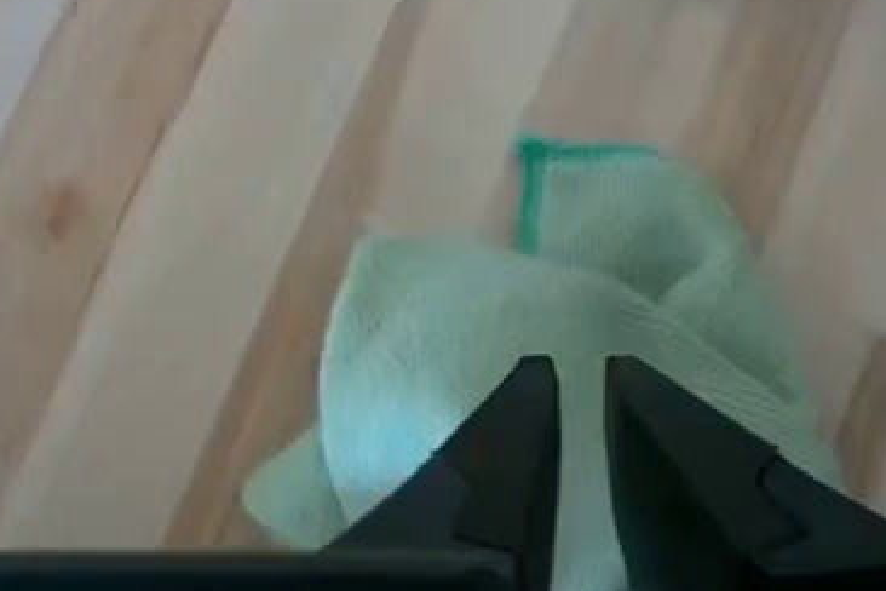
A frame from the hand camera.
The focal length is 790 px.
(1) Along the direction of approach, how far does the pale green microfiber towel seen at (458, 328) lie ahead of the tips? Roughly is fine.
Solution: 9 cm
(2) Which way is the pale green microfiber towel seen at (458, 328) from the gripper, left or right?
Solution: Left
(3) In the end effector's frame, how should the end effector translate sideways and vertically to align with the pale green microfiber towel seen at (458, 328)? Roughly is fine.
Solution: 2 cm to the left, 3 cm down
